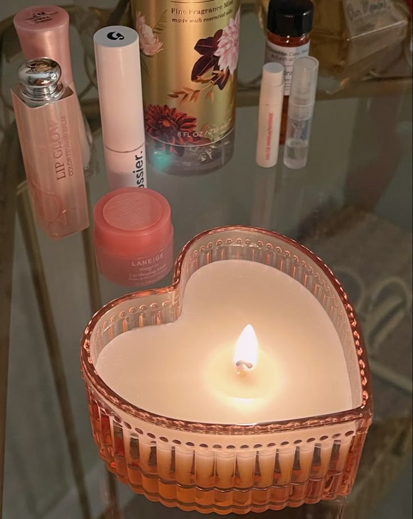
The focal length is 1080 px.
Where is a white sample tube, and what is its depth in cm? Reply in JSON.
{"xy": [301, 111], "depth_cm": 54.7}
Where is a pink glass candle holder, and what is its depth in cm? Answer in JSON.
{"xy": [229, 447], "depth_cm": 40.1}
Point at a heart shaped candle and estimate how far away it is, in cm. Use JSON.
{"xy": [231, 379], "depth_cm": 43.9}
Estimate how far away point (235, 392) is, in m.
0.435
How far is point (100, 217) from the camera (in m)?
0.496
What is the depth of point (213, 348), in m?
0.450
